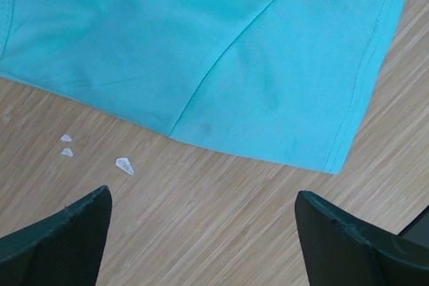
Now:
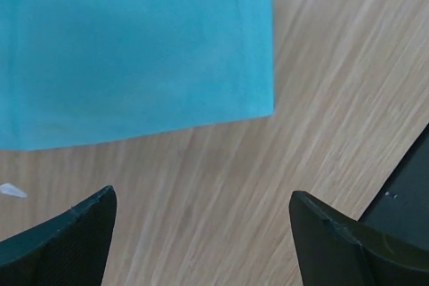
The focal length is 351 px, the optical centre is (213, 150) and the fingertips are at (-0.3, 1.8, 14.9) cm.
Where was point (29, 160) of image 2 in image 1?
[156, 146]
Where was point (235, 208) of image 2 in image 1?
[279, 238]
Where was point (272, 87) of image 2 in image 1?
[343, 156]
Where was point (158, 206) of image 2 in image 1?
[226, 218]
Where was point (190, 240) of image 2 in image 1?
[233, 257]
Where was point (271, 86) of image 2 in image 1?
[346, 154]
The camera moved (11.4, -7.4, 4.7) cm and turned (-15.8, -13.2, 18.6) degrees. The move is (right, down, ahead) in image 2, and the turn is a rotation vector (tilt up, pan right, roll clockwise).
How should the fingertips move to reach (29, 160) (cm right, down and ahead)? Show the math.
Same point in image 1: (156, 146)
Lens distortion: small
With the camera's turn undone = (156, 146) rotated by (15.8, 13.2, -18.6) degrees = (222, 54)
Disparity in x = 222 - 29 = 193 px
Pixels from centre = 222 - 213 = 9 px
Depth = (focal length * move right - pixels from centre * move ahead) / disparity = (351 * 11.4 - 9 * 4.7) / 193 = (4001.4 - 42.3) / 193 = 3959.1 / 193 = 20.5 cm
Right of the camera = (x - centre x) * depth / focal length = (29 - 213) * 20.5 / 351 = -10.7 cm
Down from the camera = (y - centre y) * depth / focal length = (160 - 150) * 20.5 / 351 = 0.6 cm
Offset = (right, down, depth) - fingertips = (-10.7, 0.6, 20.5) - (-0.3, 1.8, 14.9) = (-10.4, -1.2, 5.6) cm
Would the fingertips close on that exact spot? no
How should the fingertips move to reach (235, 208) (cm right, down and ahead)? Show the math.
Same point in image 1: (279, 238)
Lens distortion: small
With the camera's turn undone = (279, 238) rotated by (15.8, 13.2, -18.6) degrees = (376, 103)
Disparity in x = 376 - 235 = 141 px
Pixels from centre = 376 - 213 = 163 px
Depth = (focal length * move right - pixels from centre * move ahead) / disparity = (351 * 11.4 - 163 * 4.7) / 141 = (4001.4 - 766.1) / 141 = 3235.3 / 141 = 22.9 cm
Right of the camera = (x - centre x) * depth / focal length = (235 - 213) * 22.9 / 351 = 1.4 cm
Down from the camera = (y - centre y) * depth / focal length = (208 - 150) * 22.9 / 351 = 3.8 cm
Offset = (right, down, depth) - fingertips = (1.4, 3.8, 22.9) - (-0.3, 1.8, 14.9) = (1.7, 2.0, 8.0) cm
Would the fingertips close on that exact spot? no
